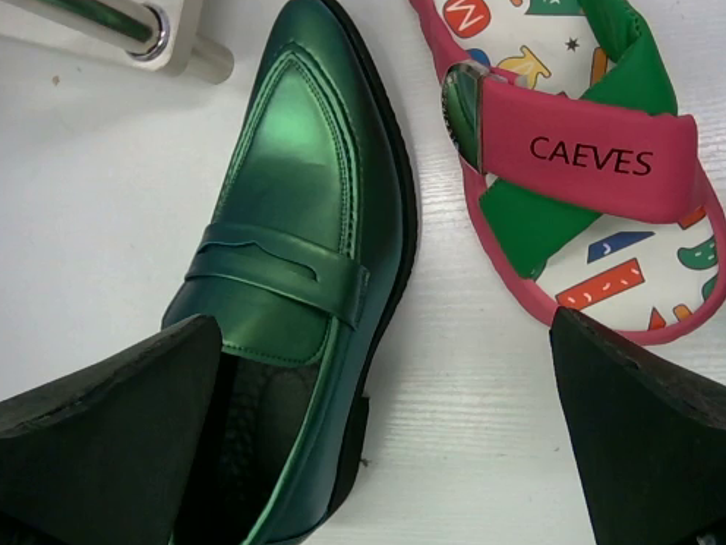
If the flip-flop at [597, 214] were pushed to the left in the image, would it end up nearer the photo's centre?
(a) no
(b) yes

b

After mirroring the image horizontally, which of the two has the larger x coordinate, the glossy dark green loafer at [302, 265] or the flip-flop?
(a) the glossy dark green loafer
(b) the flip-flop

a

